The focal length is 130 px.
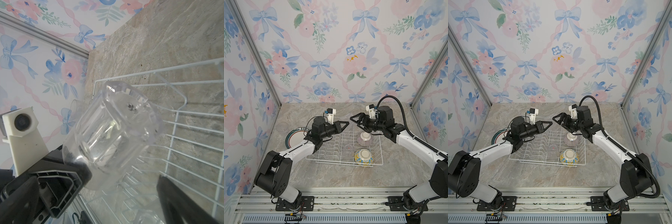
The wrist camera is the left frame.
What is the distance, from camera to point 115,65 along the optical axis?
1.671 feet

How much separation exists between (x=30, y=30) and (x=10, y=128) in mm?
633

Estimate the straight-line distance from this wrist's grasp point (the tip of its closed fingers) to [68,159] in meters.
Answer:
0.056

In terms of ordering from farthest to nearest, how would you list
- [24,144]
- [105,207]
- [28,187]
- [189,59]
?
[105,207], [189,59], [24,144], [28,187]

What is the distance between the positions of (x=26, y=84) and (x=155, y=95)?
583mm

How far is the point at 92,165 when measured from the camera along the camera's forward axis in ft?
0.381

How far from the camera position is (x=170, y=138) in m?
0.303

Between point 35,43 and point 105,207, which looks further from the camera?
point 35,43

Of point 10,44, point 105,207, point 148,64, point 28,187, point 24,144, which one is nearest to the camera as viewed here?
point 28,187

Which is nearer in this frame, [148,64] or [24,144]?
[24,144]

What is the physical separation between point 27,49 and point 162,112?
66.2 centimetres

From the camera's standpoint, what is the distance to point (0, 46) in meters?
0.510

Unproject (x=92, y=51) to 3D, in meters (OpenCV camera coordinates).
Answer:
(-0.114, -0.315, 0.697)

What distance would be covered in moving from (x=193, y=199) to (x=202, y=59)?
25.5 cm

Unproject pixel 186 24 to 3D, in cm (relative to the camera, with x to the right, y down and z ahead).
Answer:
(16.9, -19.0, 31.2)

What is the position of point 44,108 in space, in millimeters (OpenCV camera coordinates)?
(-356, -19, 625)

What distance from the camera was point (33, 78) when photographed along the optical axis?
1.944 ft

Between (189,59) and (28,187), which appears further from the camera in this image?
(189,59)

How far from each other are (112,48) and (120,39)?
0.158ft

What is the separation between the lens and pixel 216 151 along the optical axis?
239 mm

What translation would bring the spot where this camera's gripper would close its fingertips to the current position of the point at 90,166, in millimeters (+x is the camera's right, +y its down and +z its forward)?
(-9, -3, 23)

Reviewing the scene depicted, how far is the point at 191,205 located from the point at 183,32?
0.353m

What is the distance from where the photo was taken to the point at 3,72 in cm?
51.4

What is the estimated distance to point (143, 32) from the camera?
0.415 meters

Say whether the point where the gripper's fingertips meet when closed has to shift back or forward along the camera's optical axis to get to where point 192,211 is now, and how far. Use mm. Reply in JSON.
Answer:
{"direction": "back", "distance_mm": 27}

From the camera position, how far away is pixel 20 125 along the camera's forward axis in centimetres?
15.4

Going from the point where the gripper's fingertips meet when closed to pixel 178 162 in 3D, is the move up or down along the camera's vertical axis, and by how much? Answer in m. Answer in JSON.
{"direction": "down", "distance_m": 0.050}
